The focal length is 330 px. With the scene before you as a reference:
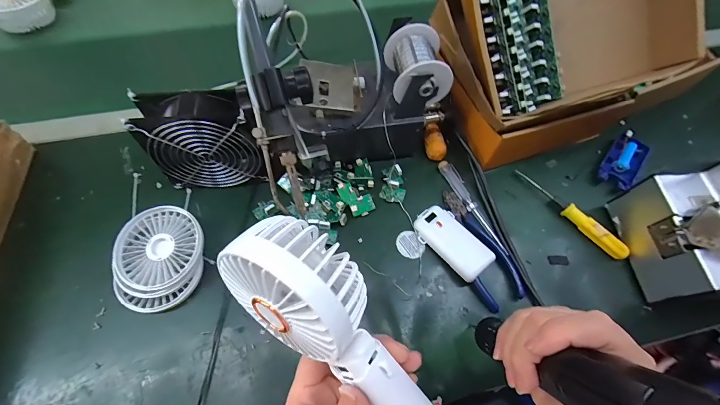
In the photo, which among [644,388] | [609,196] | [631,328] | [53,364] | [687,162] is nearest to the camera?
[644,388]

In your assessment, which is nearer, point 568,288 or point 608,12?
point 568,288

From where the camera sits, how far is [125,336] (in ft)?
1.103

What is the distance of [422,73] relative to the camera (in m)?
0.337

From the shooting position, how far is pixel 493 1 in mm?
342

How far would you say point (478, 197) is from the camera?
42.3cm

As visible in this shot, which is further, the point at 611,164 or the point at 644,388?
the point at 611,164

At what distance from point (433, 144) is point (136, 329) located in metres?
0.402

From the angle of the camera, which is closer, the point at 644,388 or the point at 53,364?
the point at 644,388

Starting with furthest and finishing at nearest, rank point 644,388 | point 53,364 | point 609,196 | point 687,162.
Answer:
point 687,162
point 609,196
point 53,364
point 644,388

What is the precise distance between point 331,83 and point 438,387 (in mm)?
346

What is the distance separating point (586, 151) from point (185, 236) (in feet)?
1.755

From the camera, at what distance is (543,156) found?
45.6 cm

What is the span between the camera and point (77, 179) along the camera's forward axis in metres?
0.418

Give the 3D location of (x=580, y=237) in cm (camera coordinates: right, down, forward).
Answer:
(27.4, 4.4, 40.8)

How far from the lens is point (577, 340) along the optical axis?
18.9 centimetres

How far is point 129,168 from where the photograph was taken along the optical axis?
1.403 ft

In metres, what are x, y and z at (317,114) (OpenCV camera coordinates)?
(-0.048, -0.099, 0.371)

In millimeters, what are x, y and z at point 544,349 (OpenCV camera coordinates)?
(110, 87, 196)

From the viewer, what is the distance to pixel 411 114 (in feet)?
1.260

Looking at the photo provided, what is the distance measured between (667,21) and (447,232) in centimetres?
32.2

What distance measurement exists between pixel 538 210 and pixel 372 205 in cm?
21.5

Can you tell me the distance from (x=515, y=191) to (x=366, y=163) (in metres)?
0.201
